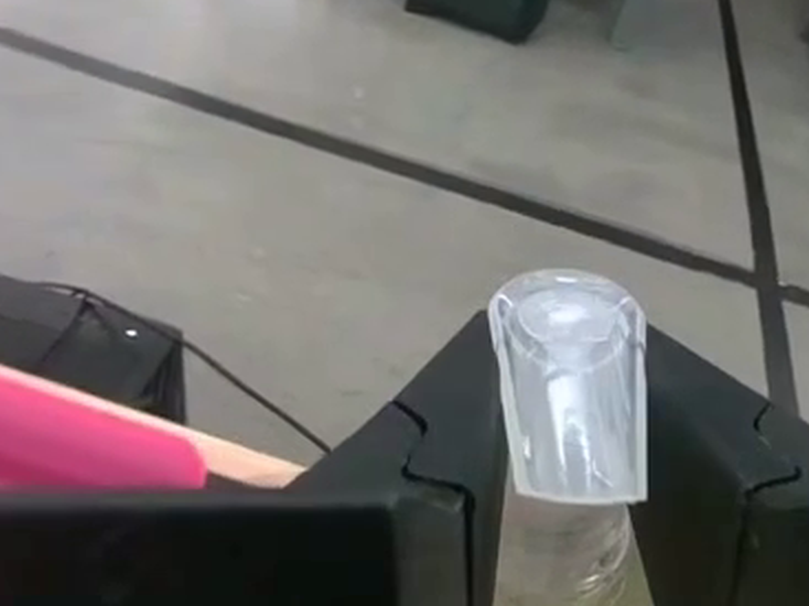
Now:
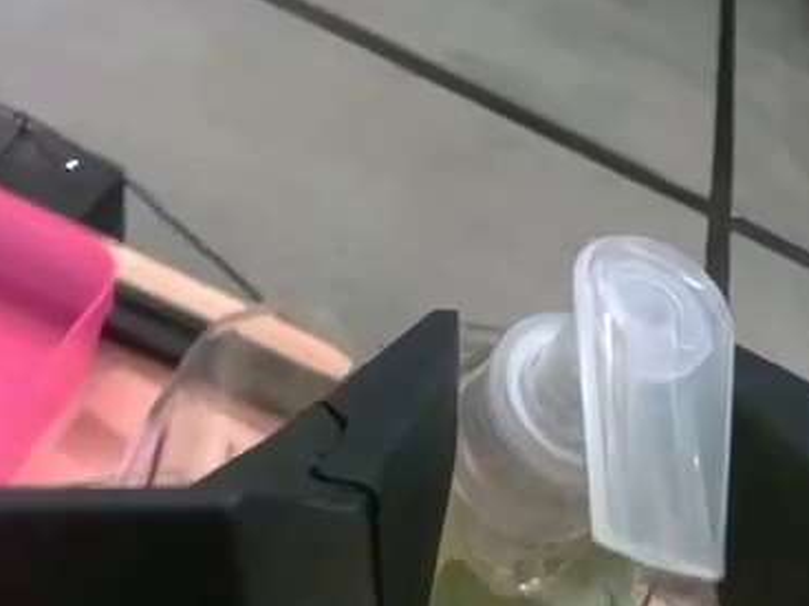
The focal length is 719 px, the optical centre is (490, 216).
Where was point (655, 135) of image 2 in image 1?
[687, 214]
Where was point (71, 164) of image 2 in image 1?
[130, 333]
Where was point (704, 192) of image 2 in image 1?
[748, 265]
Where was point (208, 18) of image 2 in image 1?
[241, 165]
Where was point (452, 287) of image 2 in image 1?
hidden
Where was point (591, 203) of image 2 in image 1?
[635, 292]
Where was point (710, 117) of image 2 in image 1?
[740, 188]
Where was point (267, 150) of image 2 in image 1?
[310, 285]
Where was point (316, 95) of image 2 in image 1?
[350, 224]
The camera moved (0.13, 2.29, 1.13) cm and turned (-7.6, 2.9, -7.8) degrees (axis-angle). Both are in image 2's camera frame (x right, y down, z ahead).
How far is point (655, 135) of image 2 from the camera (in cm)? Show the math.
Match in image 1: (687, 214)
Lens distortion: small
Without the rotation = (687, 214) rotated by (7.6, -2.9, 7.8) degrees = (655, 143)
Disparity in y = 143 - 135 = 8 px, too small to triangulate
Depth by eye ≈ 215.4 cm
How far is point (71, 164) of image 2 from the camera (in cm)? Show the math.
Match in image 1: (130, 333)
Lens distortion: small
Without the rotation = (130, 333) rotated by (7.6, -2.9, 7.8) degrees = (80, 186)
Disparity in y = 186 - 164 = 22 px
Pixels from centre = 186 - 216 = -30 px
Depth = (focal length * move down - pixels from centre * move ahead) / disparity = (719 * 2.29 - (-30) * 1.13) / 22 = (1646.51 - (-33.9)) / 22 = 1680.41 / 22 = 76.4 cm
